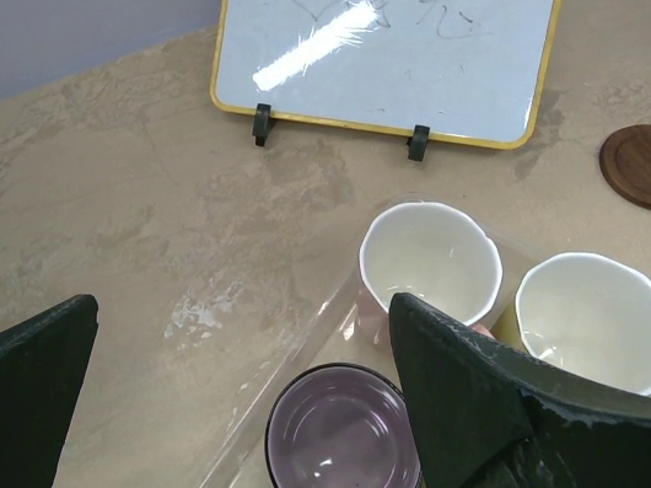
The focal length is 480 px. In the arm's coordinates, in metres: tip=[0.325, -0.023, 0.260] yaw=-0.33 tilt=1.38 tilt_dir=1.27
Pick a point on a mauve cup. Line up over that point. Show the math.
Mauve cup: at (339, 443)
Spot straight below the gripper: (290, 404)
Gap right in the picture ~ 0.027 m
Gap up in the picture ~ -0.019 m
Picture right, in the arm's axes = (cos(yaw), sin(yaw)) = (cos(-0.33), sin(-0.33)) = (0.946, -0.324)
Picture up, in the arm's axes = (-sin(yaw), cos(yaw)) = (0.324, 0.946)
Move = gap right * picture right + gap up * picture up = 0.027 * (0.946, -0.324) + (-0.019) * (0.324, 0.946) = (0.019, -0.027) m
Target = tip + move = (0.325, -0.023) + (0.019, -0.027) = (0.344, -0.050) m
Distance to move = sqrt(0.019**2 + (-0.027)**2) = 0.033 m
Lined up before moving (within 0.02 m)? 0.033 >= 0.02, so no
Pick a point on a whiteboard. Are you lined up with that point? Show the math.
Whiteboard: at (388, 30)
Spot straight below the gripper: (290, 404)
Gap right in the picture ~ 0.100 m
Gap up in the picture ~ 0.320 m
Picture right, in the arm's axes = (cos(yaw), sin(yaw)) = (cos(-0.33), sin(-0.33)) = (0.946, -0.324)
Picture up, in the arm's axes = (-sin(yaw), cos(yaw)) = (0.324, 0.946)
Move = gap right * picture right + gap up * picture up = 0.100 * (0.946, -0.324) + 0.320 * (0.324, 0.946) = (0.198, 0.270) m
Target = tip + move = (0.325, -0.023) + (0.198, 0.270) = (0.523, 0.247) m
Distance to move = sqrt(0.198**2 + 0.270**2) = 0.335 m
Lined up (within 0.02 m)? 0.335 >= 0.02, so no
